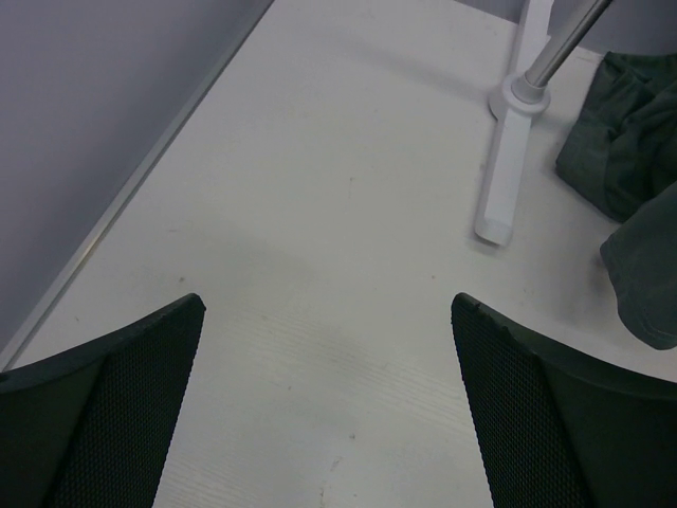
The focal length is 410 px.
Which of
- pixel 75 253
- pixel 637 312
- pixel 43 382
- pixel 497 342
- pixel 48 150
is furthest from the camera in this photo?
pixel 75 253

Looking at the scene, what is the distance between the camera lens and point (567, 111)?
47.5 centimetres

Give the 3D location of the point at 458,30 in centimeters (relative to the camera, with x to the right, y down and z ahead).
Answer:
(14.1, -28.3, 51.0)

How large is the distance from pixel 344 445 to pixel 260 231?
197 mm

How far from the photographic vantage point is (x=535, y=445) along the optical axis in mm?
87

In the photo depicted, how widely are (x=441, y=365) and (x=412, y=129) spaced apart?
0.814ft

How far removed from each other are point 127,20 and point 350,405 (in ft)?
1.267

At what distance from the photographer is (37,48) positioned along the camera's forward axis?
29.7cm

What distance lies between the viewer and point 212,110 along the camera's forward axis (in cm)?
43.0

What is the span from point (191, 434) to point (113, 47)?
1.099 ft

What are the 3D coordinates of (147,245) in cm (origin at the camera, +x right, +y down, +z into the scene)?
(-17.7, -1.1, 36.8)

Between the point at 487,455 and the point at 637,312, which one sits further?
the point at 637,312

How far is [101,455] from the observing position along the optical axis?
8.7 cm

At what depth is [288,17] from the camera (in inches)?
19.31

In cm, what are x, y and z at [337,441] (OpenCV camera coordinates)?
(-0.6, 14.4, 32.1)

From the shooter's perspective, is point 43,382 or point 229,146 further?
point 229,146

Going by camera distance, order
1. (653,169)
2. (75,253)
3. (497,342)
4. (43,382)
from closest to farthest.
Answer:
(43,382) → (497,342) → (75,253) → (653,169)

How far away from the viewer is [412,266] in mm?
383

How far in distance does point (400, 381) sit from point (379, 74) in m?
0.337

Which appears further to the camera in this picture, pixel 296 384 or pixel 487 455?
pixel 296 384

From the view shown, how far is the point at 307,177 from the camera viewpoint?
41.0 cm

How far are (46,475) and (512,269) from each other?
15.15 inches

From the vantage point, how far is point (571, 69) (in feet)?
1.650
